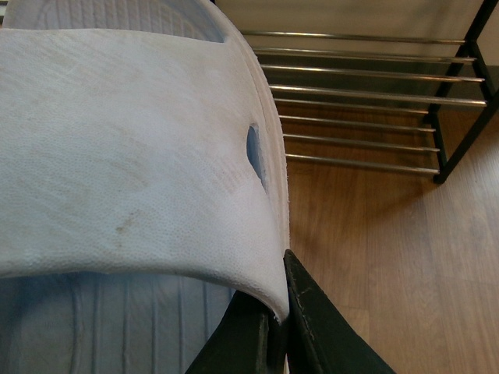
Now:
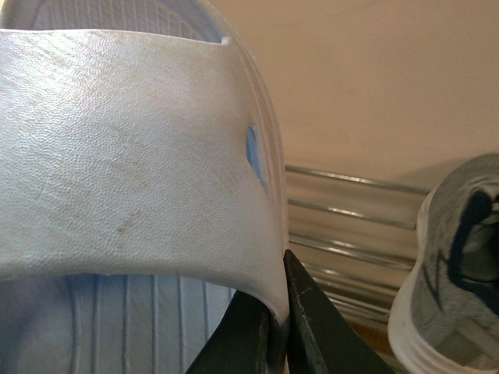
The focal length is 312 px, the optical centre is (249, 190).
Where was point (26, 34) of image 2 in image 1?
moved
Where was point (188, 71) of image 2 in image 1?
moved
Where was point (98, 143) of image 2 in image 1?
moved
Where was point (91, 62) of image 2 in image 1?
moved
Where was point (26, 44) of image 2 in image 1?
moved
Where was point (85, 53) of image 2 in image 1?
moved
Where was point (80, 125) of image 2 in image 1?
moved
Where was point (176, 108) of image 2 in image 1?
moved
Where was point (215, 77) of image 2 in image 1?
moved
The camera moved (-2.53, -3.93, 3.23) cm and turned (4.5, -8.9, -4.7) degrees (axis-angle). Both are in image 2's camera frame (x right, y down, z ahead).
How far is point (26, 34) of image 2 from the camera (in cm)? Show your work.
Match in image 1: it moved, so can't triangulate
Depth by eye ≈ 7.5 cm
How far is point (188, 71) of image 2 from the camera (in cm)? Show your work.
Match in image 1: it moved, so can't triangulate
Depth by eye ≈ 7.9 cm
